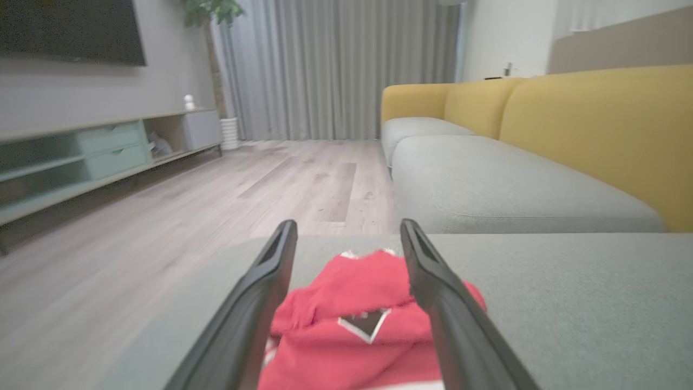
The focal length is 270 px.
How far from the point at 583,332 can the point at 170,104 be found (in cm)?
318.6

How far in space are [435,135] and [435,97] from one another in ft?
4.246

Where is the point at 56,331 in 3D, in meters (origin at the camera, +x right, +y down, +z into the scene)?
(-0.864, 0.373, 0.730)

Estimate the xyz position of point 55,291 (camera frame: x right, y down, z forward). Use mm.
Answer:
(-1046, 305, 891)

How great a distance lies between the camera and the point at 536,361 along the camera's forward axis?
0.220m

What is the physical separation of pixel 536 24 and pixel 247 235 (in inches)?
85.40

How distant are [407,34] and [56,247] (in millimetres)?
3685

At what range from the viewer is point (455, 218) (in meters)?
0.619

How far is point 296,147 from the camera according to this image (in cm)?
318.4

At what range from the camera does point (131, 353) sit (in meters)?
0.259

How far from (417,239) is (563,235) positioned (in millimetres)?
480

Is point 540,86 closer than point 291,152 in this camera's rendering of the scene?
Yes

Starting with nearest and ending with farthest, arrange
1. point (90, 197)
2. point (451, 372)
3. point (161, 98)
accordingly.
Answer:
point (451, 372) < point (90, 197) < point (161, 98)

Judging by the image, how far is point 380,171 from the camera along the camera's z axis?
7.072ft

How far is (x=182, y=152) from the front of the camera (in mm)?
2246

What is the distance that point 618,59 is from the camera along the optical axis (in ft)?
3.536

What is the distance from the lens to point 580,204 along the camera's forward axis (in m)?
0.604

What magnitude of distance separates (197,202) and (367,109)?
2588 millimetres

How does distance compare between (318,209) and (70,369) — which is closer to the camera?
(70,369)

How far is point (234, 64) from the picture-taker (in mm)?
3434

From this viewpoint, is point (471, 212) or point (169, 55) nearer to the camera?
point (471, 212)

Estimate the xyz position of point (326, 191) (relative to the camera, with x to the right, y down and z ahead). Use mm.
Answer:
(-132, -99, 1736)

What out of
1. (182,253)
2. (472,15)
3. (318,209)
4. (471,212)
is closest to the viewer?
(471,212)
